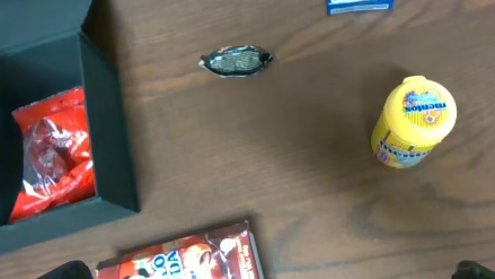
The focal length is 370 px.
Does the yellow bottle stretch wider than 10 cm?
Nope.
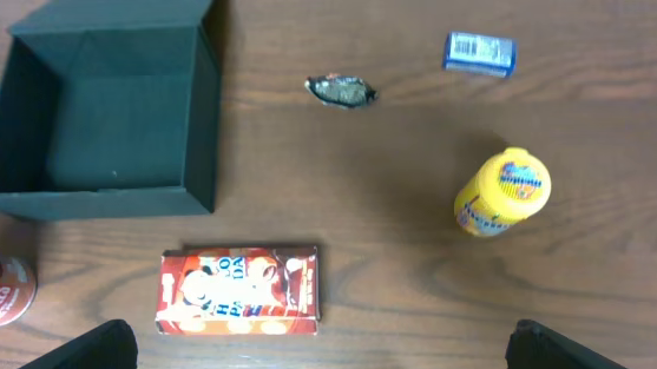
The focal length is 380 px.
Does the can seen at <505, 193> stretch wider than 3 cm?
Yep.
